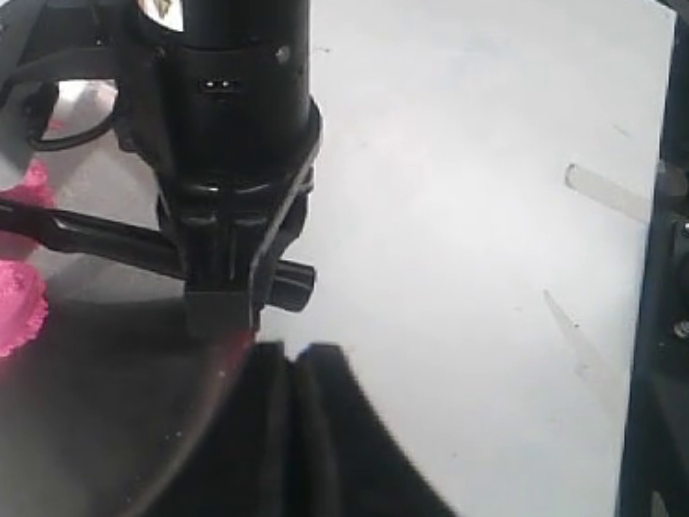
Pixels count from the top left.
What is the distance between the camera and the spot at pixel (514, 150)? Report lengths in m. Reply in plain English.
From the viewpoint of this photo, the spot at pixel (514, 150) is 0.541 meters away.

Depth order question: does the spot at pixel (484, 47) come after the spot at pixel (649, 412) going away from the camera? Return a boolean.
true

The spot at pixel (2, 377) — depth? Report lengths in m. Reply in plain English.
From where the picture was taken, the spot at pixel (2, 377) is about 0.359 meters away.

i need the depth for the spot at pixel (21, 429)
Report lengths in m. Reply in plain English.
The camera is separated from the spot at pixel (21, 429) by 0.352 meters.

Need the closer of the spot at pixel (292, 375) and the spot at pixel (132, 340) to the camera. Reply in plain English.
Of the spot at pixel (292, 375) and the spot at pixel (132, 340), the one in front from the camera's view is the spot at pixel (292, 375).

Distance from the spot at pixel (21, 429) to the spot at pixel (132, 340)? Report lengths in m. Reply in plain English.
The spot at pixel (21, 429) lies at a distance from the spot at pixel (132, 340) of about 0.058 meters.

